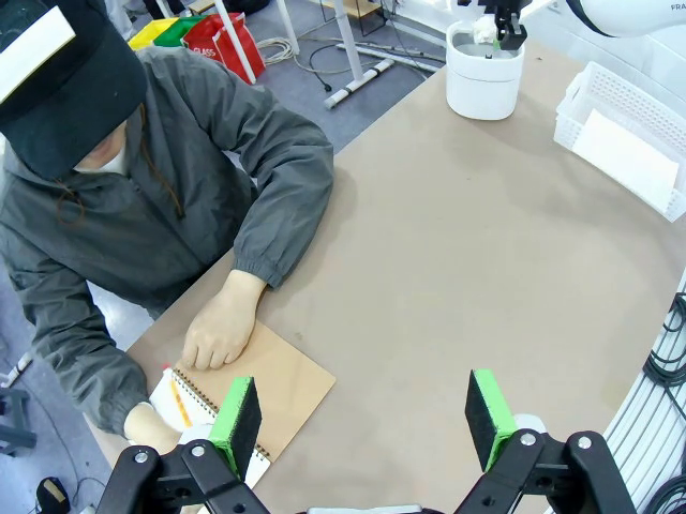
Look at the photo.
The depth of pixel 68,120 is 260 millimeters.
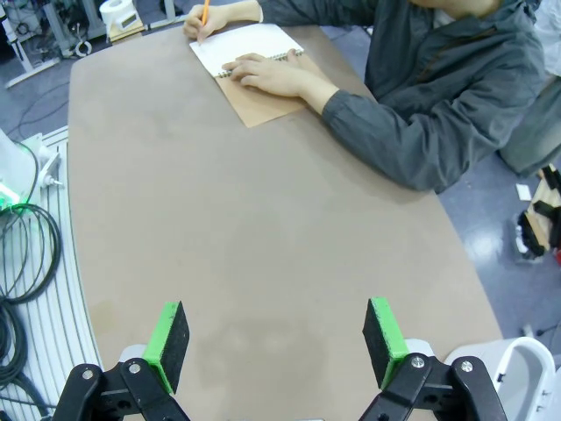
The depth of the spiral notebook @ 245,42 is 619 millimeters.
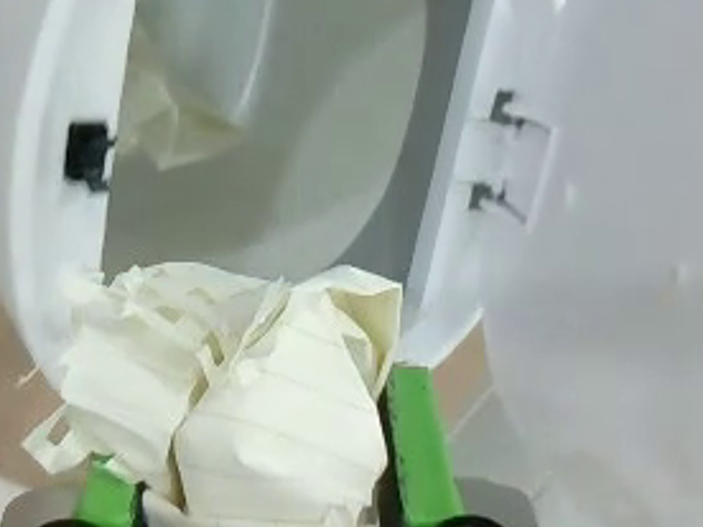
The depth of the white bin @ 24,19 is 147 millimeters.
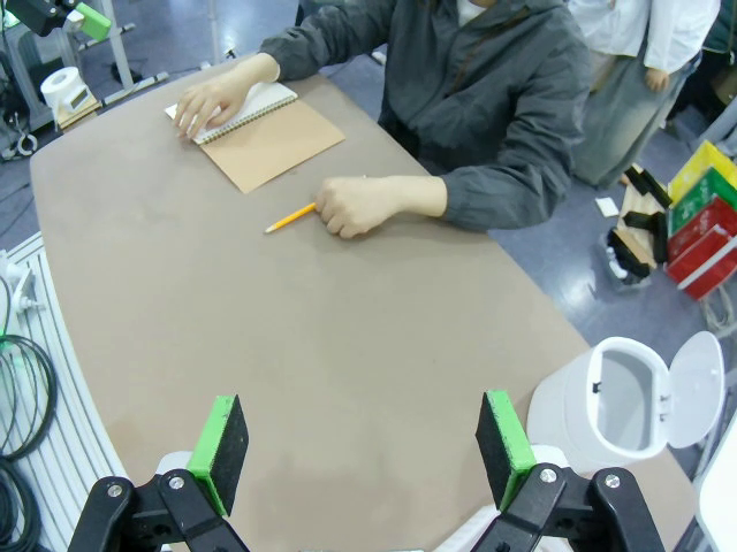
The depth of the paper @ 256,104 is 691 millimeters.
